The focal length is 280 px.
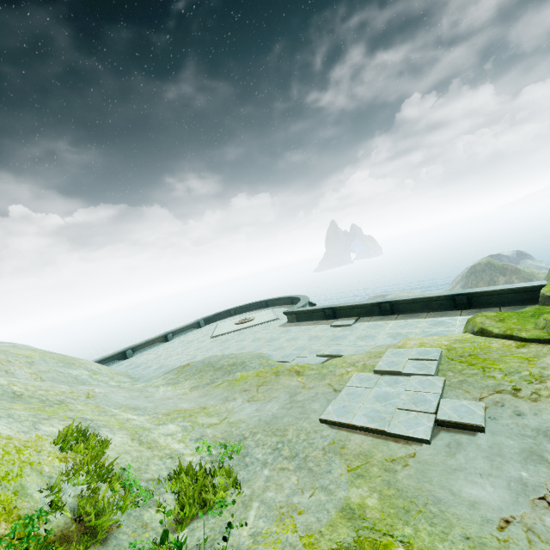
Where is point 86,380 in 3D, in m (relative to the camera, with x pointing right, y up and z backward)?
(-9.31, -5.20, -13.58)

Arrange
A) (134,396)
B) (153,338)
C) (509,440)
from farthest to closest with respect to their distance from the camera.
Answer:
(153,338) > (134,396) > (509,440)

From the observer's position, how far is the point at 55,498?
4062 mm

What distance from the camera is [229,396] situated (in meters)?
9.37

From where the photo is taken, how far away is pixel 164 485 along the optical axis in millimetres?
5246

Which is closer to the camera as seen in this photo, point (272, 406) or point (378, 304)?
point (272, 406)

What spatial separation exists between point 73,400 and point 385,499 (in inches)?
325

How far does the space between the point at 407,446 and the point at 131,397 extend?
8.66 m

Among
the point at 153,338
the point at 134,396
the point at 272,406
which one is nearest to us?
the point at 272,406

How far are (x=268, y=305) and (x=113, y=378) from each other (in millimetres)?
17361

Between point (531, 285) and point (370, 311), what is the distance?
7304 millimetres

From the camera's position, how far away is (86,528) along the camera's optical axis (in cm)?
402

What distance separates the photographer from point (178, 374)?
1401 cm

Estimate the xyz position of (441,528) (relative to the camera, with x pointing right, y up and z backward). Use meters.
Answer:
(2.21, -3.38, -3.66)

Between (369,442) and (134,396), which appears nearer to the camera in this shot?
(369,442)

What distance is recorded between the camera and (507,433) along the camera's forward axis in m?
5.00

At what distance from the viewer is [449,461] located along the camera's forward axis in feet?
15.6

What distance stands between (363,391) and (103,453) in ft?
19.5

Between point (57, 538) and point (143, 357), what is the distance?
19.2 metres

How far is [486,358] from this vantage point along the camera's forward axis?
755 centimetres

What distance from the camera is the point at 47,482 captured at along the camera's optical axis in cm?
431

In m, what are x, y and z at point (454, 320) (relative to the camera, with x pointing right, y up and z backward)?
(8.15, -2.09, -12.51)
